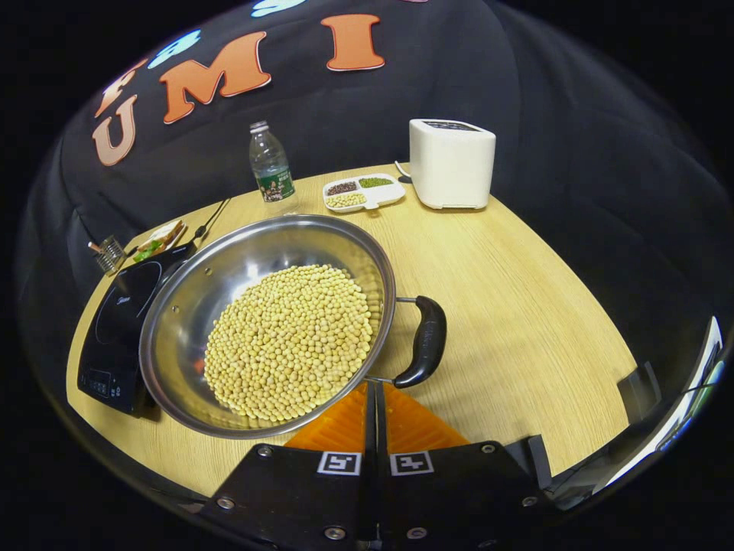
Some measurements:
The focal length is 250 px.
The nearer to the camera, of the pot @ (268, 325) and the white appliance @ (452, 162), is the pot.
From the camera's viewpoint, the closer of the wooden table @ (532, 321) and point (450, 164) is the wooden table @ (532, 321).
Point (177, 303) sits 9.0 inches from the camera.
Comparing point (537, 402) and point (566, 193), the smaller distance from the camera belongs to point (537, 402).
